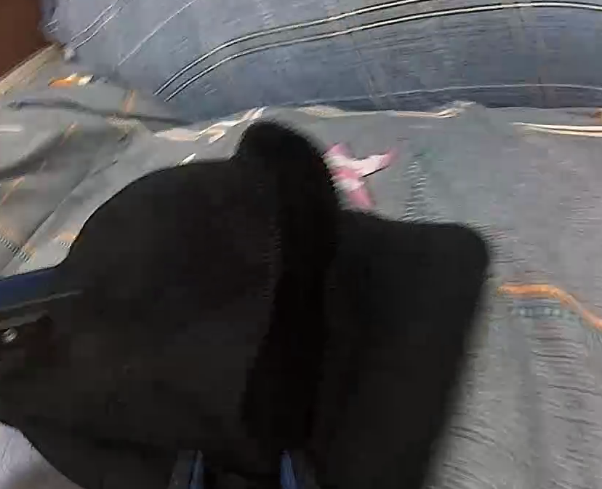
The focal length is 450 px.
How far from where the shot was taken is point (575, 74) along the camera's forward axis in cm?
31.4

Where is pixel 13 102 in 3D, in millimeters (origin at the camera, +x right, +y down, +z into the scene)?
(-388, -226, 521)

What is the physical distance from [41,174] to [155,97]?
0.603ft

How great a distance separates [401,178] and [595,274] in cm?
13.3

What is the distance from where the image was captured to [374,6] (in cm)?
37.3

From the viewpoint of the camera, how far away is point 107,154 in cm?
50.2

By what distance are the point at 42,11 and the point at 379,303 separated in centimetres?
79.6

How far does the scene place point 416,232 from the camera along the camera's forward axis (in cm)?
21.2

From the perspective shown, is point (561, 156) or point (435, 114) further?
point (435, 114)

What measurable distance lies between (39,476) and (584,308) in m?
0.271

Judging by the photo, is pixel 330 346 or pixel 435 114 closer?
pixel 330 346

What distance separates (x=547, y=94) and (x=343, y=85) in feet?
0.651

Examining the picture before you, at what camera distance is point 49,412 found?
163mm

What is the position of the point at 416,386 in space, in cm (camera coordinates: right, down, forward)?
(4.3, 4.9, 15.4)

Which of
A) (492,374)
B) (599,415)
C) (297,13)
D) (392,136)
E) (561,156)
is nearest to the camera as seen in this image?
(599,415)

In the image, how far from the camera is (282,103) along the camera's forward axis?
0.485 meters

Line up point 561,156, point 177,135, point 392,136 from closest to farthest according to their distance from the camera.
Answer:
point 561,156 < point 392,136 < point 177,135

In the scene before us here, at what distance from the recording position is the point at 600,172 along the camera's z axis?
0.735 feet

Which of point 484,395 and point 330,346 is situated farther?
point 330,346

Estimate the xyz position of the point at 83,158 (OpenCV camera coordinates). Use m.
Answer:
(-0.250, -0.113, 0.485)

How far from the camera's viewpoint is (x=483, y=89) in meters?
0.370

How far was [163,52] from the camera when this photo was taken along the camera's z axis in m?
0.512

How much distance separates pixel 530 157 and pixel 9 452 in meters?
0.360
